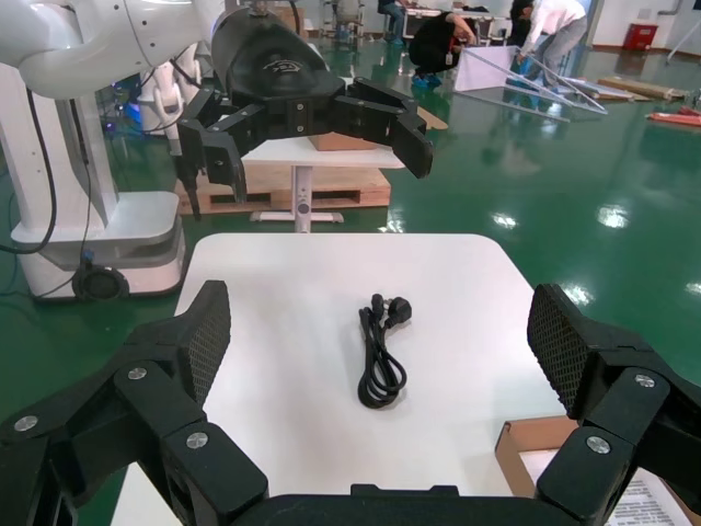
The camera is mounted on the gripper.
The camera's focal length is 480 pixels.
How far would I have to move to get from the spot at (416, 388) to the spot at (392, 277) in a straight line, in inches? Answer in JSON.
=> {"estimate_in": 8.9}
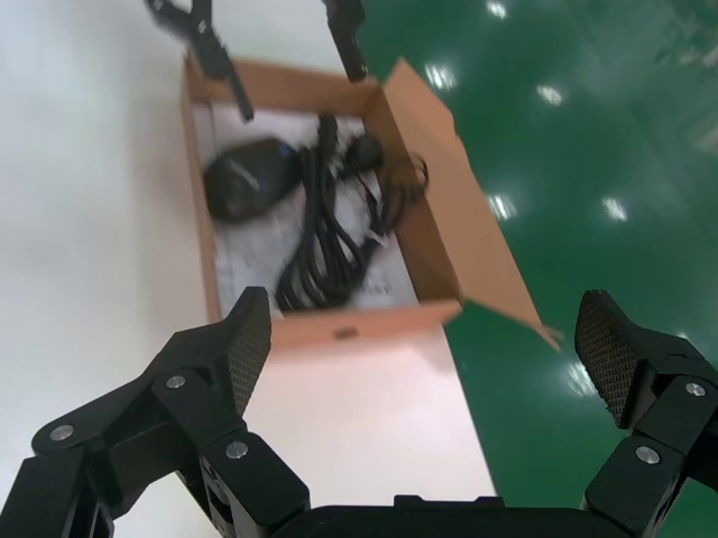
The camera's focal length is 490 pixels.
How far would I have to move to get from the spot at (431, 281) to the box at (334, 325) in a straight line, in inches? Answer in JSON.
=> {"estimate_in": 3.9}
